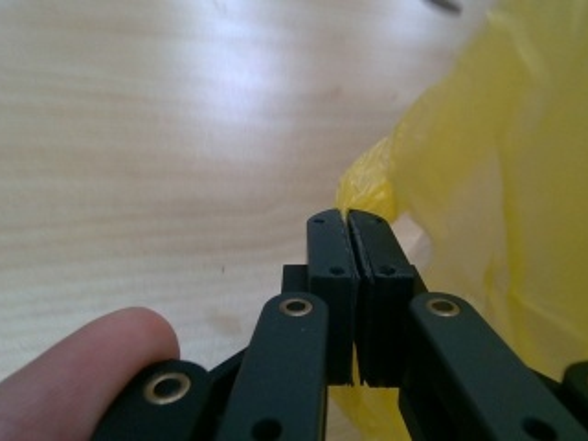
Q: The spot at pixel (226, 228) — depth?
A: 175 millimeters
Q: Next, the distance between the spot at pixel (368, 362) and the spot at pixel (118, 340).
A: 48 millimeters
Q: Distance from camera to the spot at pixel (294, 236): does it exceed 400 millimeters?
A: nope
